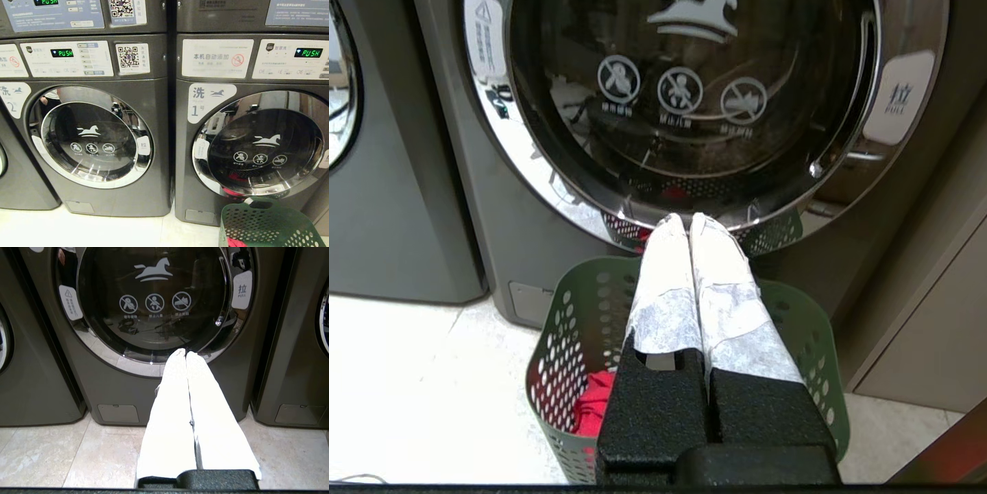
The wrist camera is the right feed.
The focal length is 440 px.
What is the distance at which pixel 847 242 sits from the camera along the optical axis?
2.143 feet

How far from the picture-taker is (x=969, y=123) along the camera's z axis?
56.4 centimetres

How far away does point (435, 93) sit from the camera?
647 millimetres

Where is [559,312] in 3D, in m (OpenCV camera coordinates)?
(-0.139, 0.093, 0.630)

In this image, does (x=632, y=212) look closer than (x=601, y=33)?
No

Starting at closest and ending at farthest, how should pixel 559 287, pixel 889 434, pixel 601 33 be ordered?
pixel 601 33
pixel 559 287
pixel 889 434

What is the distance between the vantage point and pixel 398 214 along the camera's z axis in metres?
0.77

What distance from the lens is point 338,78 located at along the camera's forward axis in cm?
60.0

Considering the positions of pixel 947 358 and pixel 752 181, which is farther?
pixel 947 358

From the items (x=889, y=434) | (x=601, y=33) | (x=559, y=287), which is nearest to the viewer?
(x=601, y=33)

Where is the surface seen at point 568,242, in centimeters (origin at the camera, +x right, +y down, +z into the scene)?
(-14.3, -0.8, 71.8)

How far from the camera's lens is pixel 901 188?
58.9cm

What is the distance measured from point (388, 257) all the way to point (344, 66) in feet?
1.23

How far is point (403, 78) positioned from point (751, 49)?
0.47 m

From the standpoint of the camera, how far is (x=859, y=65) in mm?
476

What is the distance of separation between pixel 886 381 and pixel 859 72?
599mm

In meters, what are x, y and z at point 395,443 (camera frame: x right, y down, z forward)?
(-0.441, 0.330, 0.739)

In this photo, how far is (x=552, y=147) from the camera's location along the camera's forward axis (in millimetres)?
596

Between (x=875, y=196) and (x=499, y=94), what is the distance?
50.3 centimetres

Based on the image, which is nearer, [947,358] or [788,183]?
[788,183]

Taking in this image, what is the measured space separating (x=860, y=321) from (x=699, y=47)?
22.10 inches

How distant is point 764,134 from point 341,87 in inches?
22.67

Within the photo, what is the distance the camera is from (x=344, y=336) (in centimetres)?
87.5
